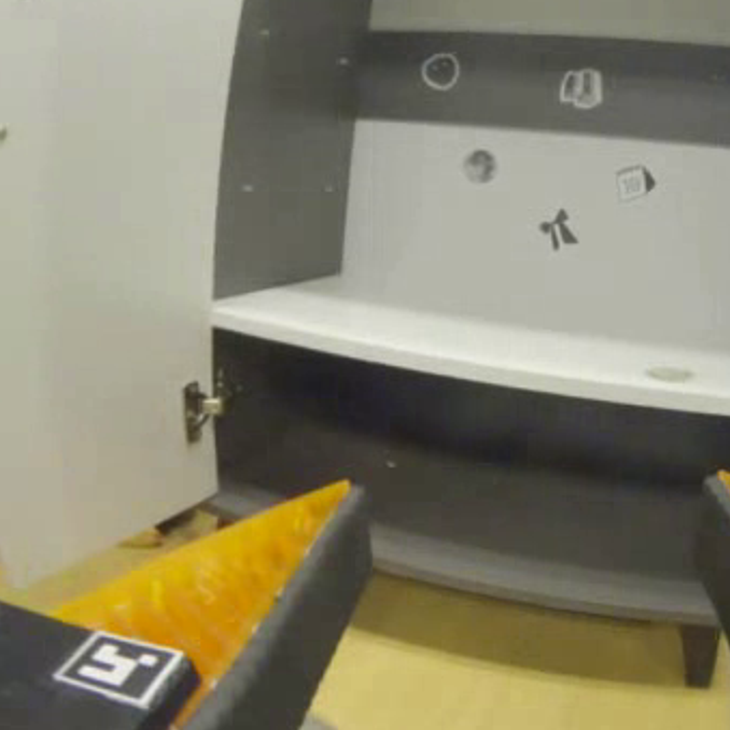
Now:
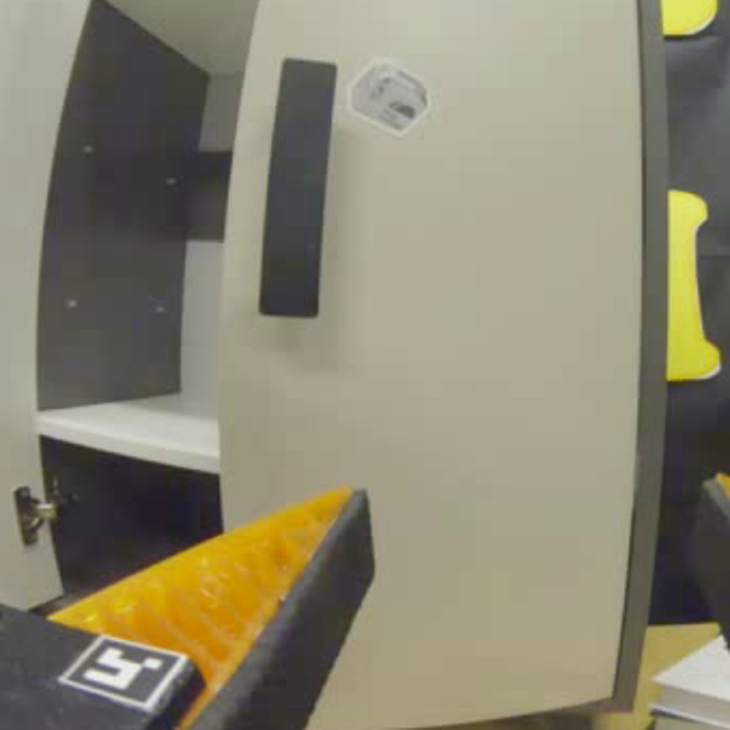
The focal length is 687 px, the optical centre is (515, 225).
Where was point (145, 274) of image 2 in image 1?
[315, 154]
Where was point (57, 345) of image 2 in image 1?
[232, 232]
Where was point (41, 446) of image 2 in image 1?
[213, 338]
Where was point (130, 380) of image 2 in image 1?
[296, 262]
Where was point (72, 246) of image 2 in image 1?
[250, 135]
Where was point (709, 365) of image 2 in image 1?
out of view
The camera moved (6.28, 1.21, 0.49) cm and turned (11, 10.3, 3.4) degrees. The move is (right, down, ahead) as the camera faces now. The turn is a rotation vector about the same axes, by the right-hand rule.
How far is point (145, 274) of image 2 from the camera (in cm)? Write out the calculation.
In image 1: (315, 154)
Lens distortion: too large to triangulate
Depth ≈ 67.9 cm
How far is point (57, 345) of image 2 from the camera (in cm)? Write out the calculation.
In image 1: (232, 232)
Lens distortion: too large to triangulate
Depth ≈ 52.7 cm
